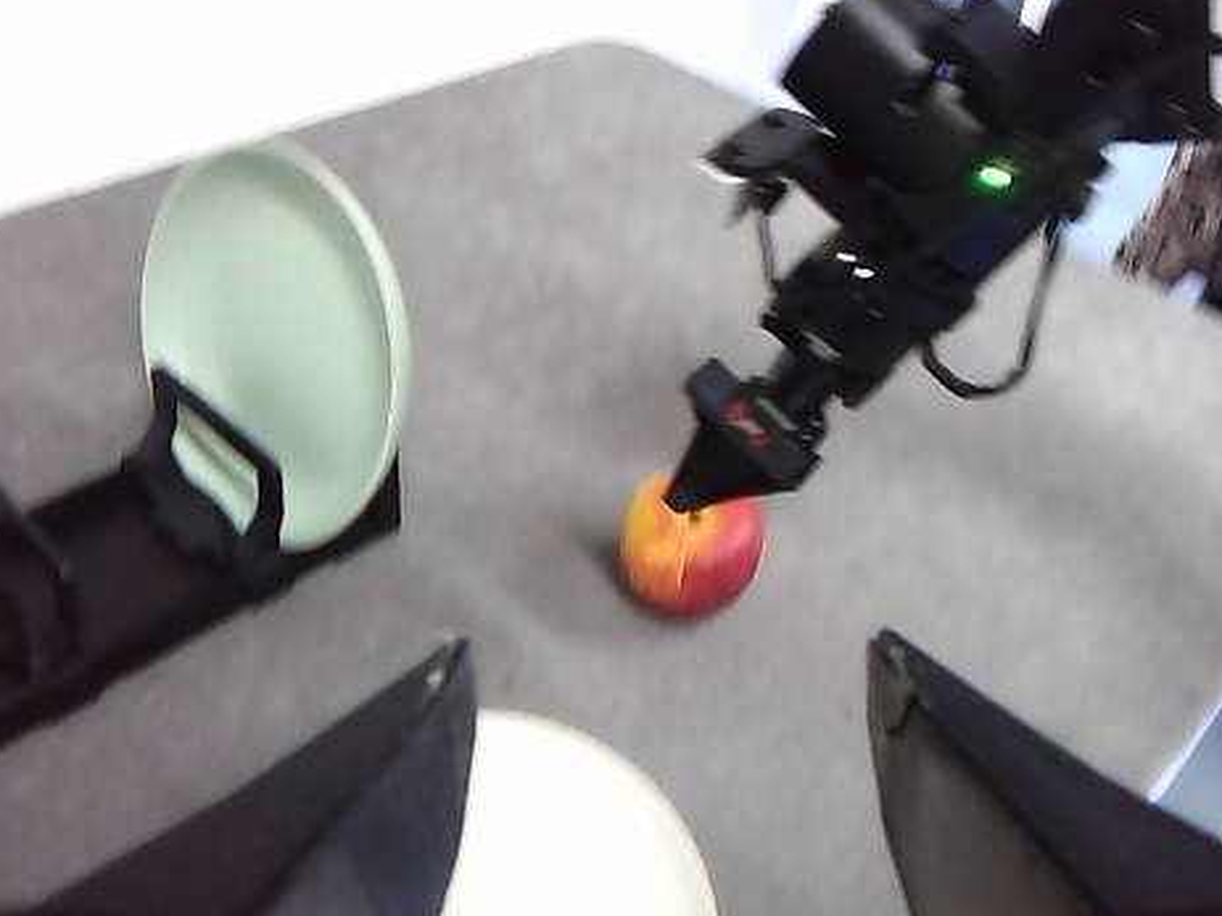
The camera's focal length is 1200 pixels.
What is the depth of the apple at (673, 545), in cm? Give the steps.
Actual size ≈ 7.0 cm
Edges: (620, 529), (754, 569)
Apparent size = √((754 − 620)² + (569 − 529)²) = 140 px
Distance from the camera = focal length × actual size / apparent size = 1200 × 7.0 / 140 = 60.0 cm
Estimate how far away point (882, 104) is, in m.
0.437
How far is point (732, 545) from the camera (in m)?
0.588
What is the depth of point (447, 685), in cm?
11.6
